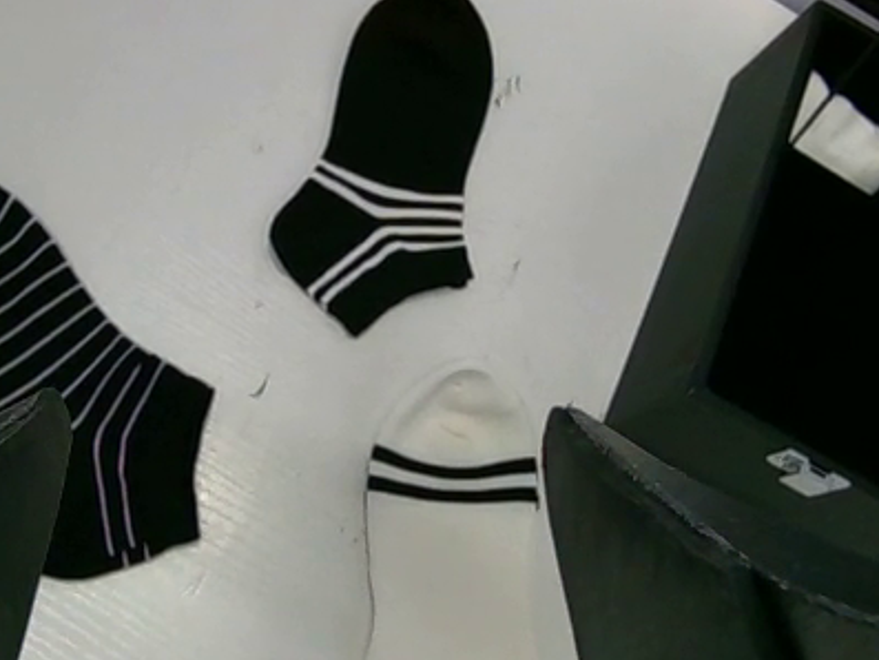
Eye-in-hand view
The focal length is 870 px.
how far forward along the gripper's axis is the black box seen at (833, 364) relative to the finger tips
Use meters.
0.17m
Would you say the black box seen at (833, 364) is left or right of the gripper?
right
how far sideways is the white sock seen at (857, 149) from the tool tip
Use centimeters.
28cm to the right
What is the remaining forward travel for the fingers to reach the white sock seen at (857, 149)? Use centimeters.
29cm
